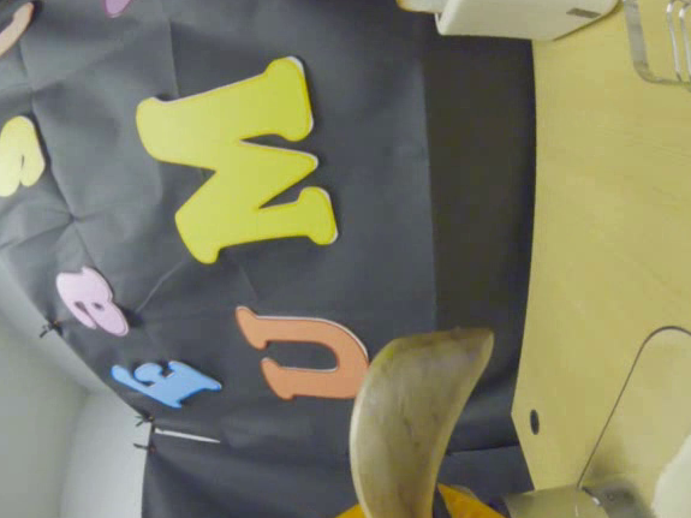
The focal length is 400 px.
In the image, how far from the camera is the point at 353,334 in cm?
84.4

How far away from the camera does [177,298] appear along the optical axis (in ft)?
2.700

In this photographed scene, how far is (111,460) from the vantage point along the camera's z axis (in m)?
1.640

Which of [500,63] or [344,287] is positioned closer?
[500,63]

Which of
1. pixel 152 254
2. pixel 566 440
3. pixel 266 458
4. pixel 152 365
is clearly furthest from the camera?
pixel 266 458

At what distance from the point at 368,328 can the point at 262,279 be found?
9.95 inches

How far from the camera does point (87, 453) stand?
1688 mm

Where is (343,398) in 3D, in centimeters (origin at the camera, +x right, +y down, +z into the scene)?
(-1.2, 40.4, 96.9)

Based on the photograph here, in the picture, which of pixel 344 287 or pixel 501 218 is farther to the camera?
pixel 344 287

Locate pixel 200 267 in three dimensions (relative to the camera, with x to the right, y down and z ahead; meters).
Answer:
(-0.294, 0.006, 0.769)

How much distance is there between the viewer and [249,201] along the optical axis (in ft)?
2.205

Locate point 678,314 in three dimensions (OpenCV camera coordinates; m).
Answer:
(0.329, 0.041, 0.292)

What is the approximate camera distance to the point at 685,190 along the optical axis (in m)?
0.269

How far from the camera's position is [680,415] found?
0.266 metres

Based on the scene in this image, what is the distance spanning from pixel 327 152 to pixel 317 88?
12.1 cm

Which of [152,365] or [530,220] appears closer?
[530,220]

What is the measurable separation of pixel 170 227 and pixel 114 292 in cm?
27.5

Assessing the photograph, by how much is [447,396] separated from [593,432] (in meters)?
0.578

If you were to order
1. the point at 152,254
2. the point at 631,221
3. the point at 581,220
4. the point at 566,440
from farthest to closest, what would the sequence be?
the point at 152,254 > the point at 566,440 > the point at 581,220 > the point at 631,221

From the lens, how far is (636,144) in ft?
1.101

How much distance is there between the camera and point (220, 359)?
0.934 metres

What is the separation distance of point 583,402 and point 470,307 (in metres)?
0.328

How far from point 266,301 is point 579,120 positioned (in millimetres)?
675
